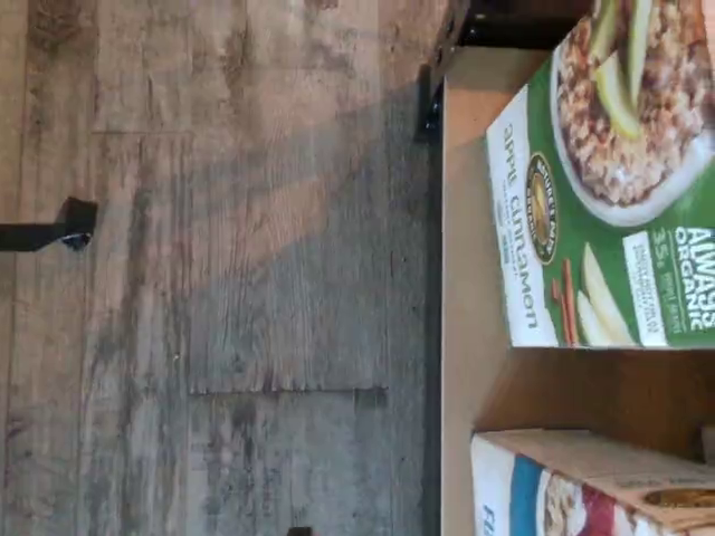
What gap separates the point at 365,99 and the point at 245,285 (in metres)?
0.155

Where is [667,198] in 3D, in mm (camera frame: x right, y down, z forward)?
(89, -24, 201)

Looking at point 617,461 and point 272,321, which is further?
point 272,321

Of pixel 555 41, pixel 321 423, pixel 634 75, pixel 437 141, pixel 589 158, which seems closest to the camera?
pixel 634 75

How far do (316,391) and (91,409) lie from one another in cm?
14.7

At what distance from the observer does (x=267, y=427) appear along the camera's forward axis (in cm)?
44.5

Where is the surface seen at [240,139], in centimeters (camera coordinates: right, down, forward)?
(-8.8, -9.8, 46.8)

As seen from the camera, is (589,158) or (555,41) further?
(555,41)

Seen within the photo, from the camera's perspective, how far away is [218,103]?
470 mm

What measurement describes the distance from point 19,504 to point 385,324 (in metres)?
0.263

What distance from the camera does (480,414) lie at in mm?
375

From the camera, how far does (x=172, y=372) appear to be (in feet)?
1.466

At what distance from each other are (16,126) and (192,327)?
0.185 m

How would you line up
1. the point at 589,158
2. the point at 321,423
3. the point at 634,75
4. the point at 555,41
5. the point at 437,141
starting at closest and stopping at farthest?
the point at 634,75, the point at 589,158, the point at 555,41, the point at 437,141, the point at 321,423

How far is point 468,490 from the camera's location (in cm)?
36.8

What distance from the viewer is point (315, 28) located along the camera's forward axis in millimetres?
479

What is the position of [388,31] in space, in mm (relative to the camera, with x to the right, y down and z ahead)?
(15, -176, 481)

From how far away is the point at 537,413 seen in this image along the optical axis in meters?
0.376

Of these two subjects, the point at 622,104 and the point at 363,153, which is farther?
the point at 363,153

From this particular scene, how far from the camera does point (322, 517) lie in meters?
0.440

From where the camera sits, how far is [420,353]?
0.456 metres

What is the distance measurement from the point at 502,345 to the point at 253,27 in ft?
0.930

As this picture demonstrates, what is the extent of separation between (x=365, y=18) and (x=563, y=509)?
367 mm
